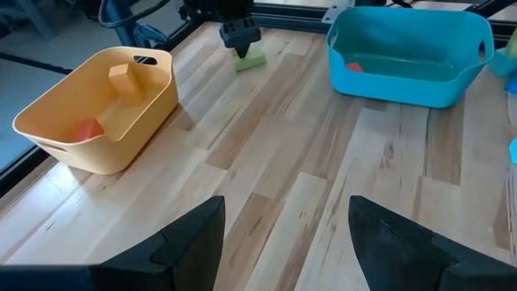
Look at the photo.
<question>Report the distance the orange block at <89, 128> lies ahead of the fingertips along the gripper's heading.</question>
<answer>304 mm</answer>
<question>Relative to the gripper, how far over to the left or right is the orange block at <89, 128>?</question>
<answer>Left by 265 mm</answer>
